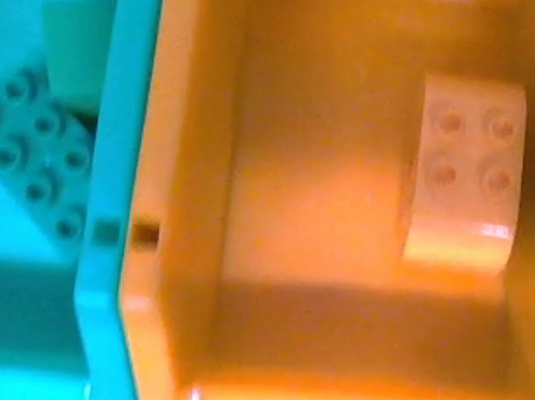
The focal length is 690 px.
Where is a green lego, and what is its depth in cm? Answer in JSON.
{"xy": [35, 154], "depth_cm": 22.2}
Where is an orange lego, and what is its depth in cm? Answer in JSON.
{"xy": [464, 191], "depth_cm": 20.0}
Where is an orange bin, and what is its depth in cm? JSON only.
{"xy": [385, 147], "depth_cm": 24.3}
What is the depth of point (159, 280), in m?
0.160
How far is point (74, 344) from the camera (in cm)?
23.0
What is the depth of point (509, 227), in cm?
19.9
